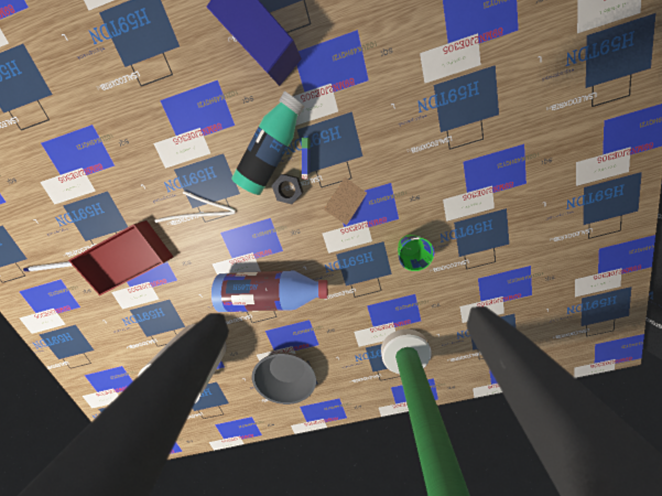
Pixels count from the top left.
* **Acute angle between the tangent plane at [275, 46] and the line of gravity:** 90°
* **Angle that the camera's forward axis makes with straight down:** 18°
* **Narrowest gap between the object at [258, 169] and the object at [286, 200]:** 0.007 meters
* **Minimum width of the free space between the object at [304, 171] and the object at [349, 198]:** 0.043 meters
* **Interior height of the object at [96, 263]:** 0.026 meters
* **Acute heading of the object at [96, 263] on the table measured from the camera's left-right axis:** 27°
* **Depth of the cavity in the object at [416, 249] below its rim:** 0.045 meters
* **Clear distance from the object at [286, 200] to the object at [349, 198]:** 0.040 meters
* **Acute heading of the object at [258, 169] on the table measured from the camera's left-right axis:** 56°
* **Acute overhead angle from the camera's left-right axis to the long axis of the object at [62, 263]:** 8°
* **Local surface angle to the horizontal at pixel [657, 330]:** 90°
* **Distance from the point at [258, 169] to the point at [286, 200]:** 0.058 meters
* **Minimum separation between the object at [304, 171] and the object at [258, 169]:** 0.011 meters
